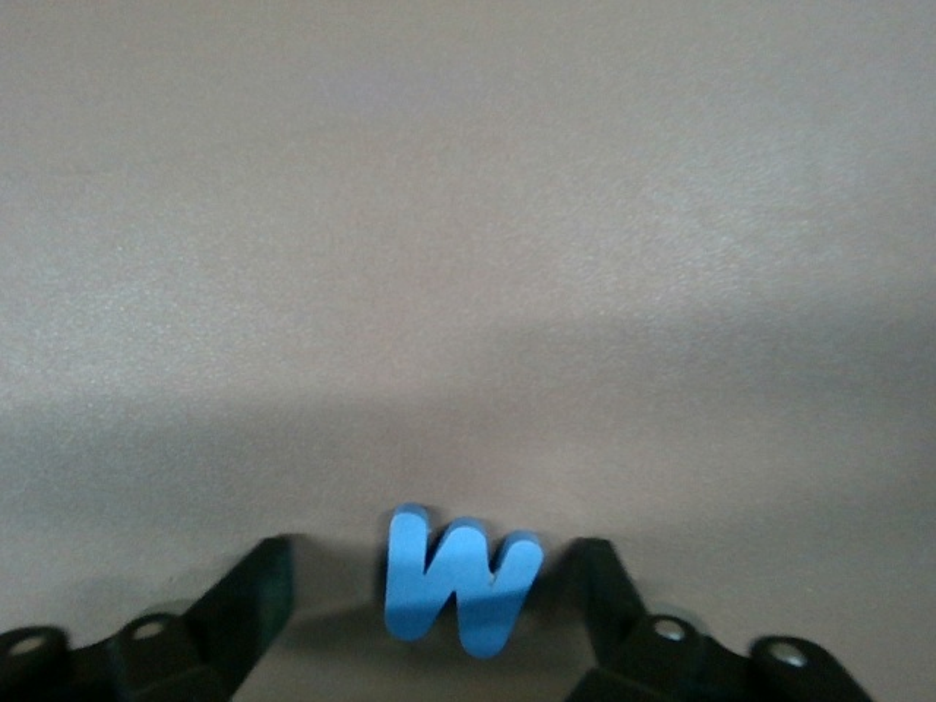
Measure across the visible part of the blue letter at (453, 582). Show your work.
True size: about 3.4 cm
Edge pixels: (387, 567), (522, 599)
Size in pixels = sqrt((522 - 387)^2 + (599 - 567)^2) = 139 px
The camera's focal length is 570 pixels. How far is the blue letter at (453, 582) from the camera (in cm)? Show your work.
Distance from the camera = focal length * true size / size in pixels = 570 * 3.4 / 139 = 13.9 cm
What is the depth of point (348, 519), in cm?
14.6
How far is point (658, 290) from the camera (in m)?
0.146
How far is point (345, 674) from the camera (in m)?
0.147
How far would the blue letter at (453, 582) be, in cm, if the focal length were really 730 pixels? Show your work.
Distance from the camera = focal length * true size / size in pixels = 730 * 3.4 / 139 = 17.9 cm
